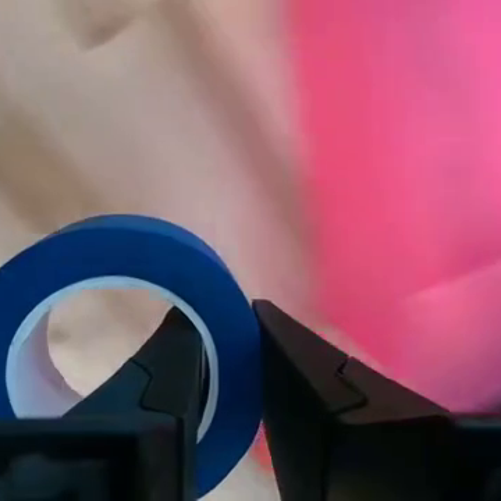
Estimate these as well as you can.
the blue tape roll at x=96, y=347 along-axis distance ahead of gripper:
6.2 centimeters.
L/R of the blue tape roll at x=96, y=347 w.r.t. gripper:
Left.
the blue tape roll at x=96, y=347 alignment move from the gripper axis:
4.9 centimeters to the left, 4.7 centimeters down.
